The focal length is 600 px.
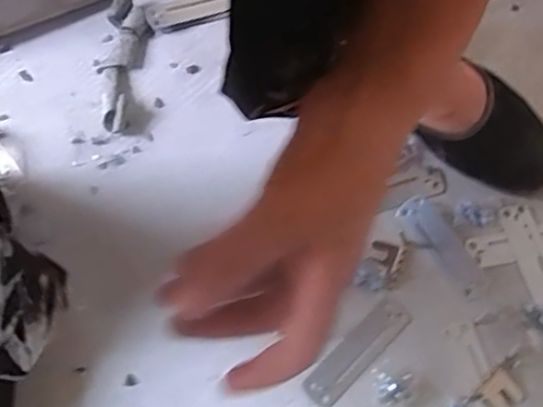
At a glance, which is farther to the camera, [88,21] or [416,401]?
[88,21]

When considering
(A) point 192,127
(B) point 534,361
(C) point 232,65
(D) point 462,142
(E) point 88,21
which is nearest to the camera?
(C) point 232,65

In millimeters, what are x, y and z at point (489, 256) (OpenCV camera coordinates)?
(176, 42, 466)

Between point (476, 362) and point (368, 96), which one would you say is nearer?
point (368, 96)

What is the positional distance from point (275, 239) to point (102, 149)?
34.4 centimetres

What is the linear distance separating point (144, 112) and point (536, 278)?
369 millimetres

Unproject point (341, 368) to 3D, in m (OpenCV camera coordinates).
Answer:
(0.053, 0.124, 0.447)

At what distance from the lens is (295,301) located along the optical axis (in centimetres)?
26.0

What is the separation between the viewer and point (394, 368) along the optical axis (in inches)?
17.31

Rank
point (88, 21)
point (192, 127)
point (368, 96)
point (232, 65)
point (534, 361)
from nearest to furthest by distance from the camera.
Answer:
point (368, 96), point (232, 65), point (534, 361), point (192, 127), point (88, 21)

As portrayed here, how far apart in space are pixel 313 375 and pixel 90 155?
0.274 m

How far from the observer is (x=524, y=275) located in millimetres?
455

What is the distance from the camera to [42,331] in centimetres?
26.5

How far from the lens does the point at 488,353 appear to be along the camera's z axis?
433 mm

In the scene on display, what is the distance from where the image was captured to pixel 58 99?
23.38 inches

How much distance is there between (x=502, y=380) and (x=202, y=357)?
0.223 m

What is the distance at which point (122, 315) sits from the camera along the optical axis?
1.581ft

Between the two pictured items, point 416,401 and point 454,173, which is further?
point 454,173

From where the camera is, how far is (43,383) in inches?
18.19

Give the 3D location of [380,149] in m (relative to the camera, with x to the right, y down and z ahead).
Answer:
(0.044, -0.022, 0.241)

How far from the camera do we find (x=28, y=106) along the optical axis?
0.590m

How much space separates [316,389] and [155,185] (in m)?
0.223

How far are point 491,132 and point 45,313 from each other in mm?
366
